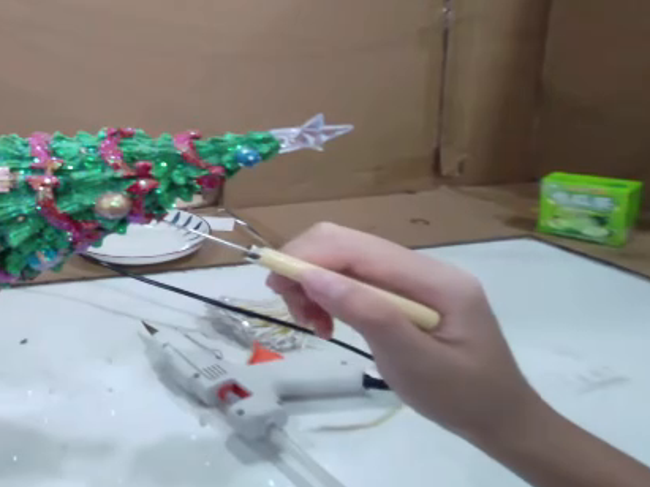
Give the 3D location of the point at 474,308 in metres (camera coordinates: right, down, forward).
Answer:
(0.047, 0.028, 0.254)

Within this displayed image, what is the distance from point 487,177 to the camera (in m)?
0.950

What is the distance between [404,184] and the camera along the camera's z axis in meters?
0.887

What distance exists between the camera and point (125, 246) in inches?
21.88

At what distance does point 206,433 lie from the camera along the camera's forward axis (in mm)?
383

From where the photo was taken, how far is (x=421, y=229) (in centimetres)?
75.0

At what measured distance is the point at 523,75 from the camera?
2.877ft

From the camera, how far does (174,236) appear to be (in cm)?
60.7

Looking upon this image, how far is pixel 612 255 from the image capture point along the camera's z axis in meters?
0.731

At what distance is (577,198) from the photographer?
0.747 m
